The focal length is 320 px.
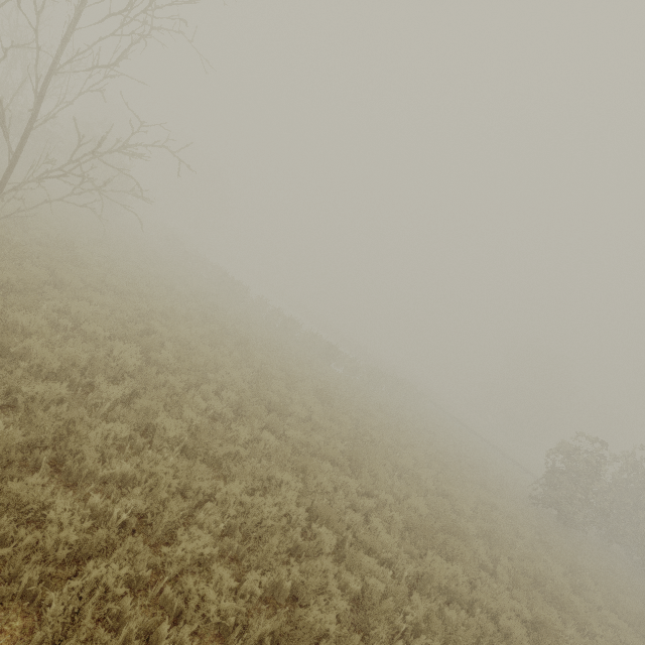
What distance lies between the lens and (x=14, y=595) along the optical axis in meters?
3.22

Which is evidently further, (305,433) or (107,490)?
(305,433)

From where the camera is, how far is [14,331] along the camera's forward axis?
266 inches

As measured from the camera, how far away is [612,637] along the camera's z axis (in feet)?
31.3

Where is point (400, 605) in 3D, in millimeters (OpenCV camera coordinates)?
(1372, 4965, 5664)

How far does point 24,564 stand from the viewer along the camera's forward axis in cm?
330

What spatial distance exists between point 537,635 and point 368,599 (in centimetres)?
525

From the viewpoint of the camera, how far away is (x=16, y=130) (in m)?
20.3

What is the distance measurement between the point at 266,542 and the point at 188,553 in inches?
58.8

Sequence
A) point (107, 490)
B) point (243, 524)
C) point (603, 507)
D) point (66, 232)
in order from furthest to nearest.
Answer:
point (603, 507) > point (66, 232) > point (243, 524) > point (107, 490)

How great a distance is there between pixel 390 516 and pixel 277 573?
417 centimetres

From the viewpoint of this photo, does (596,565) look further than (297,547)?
Yes

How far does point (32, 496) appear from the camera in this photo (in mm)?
3770

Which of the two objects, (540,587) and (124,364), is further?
(540,587)

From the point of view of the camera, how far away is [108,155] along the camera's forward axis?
96.4 ft

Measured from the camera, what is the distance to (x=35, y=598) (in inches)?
126

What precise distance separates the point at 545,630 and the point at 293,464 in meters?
6.95

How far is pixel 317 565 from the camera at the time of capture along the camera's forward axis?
5.22 metres

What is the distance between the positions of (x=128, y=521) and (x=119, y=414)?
2.44m

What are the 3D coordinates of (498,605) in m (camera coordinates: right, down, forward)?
(3.93, 6.32, 7.21)

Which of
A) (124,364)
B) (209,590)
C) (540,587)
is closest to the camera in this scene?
(209,590)

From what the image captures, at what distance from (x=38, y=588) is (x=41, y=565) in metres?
0.19

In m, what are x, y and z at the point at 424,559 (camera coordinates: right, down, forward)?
(2.40, 5.56, 7.55)
